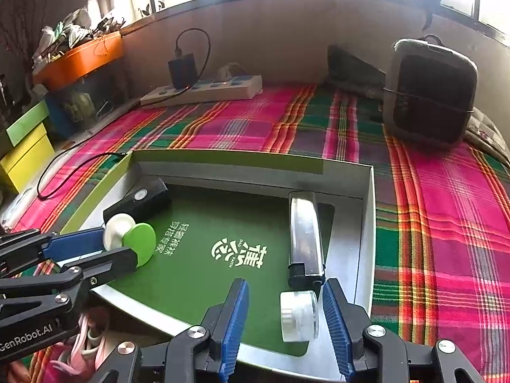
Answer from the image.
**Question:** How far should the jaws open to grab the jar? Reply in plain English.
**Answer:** Side to side, the width of the jar is about 1.9 centimeters.

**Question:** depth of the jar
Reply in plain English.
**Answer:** The camera is separated from the jar by 11.0 centimeters.

